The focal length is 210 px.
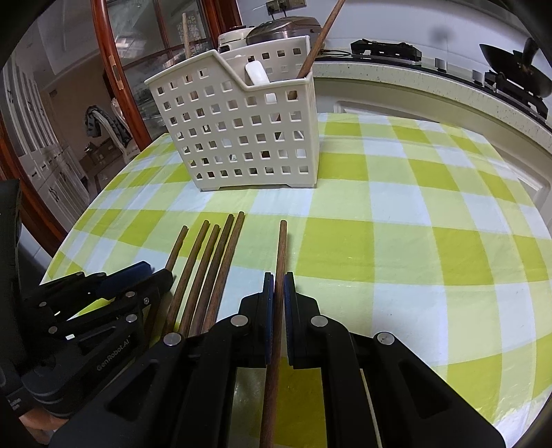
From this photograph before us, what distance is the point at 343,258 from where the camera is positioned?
149 mm

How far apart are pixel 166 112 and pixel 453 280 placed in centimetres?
28.5

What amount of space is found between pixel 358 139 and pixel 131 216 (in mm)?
338

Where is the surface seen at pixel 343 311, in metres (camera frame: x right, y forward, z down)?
(0.042, 0.123, 0.053)

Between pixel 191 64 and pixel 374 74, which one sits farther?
pixel 374 74

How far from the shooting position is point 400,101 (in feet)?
1.133

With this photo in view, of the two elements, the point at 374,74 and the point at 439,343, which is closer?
the point at 439,343

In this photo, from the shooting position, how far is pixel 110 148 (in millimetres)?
3860

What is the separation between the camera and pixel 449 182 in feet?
0.592

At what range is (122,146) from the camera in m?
1.629

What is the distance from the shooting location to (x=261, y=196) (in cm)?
21.5

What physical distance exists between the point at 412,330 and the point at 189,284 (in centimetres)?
16.6

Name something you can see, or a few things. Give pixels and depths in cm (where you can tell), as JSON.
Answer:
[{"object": "basket", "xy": [242, 137], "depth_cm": 17.8}, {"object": "white spoon", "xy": [256, 73], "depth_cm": 17.0}, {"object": "single chopstick", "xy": [280, 248], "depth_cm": 15.7}, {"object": "kitchen counter", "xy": [414, 79], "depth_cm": 27.5}, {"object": "wooden chopstick", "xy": [324, 35]}, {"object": "black wok", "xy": [518, 75]}]

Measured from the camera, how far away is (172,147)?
0.395 m

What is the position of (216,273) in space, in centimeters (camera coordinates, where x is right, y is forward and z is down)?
(-4.8, 16.0, 3.5)

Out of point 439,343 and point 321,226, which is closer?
point 439,343

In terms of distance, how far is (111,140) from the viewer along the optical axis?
12.608ft

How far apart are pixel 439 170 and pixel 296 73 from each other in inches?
7.84
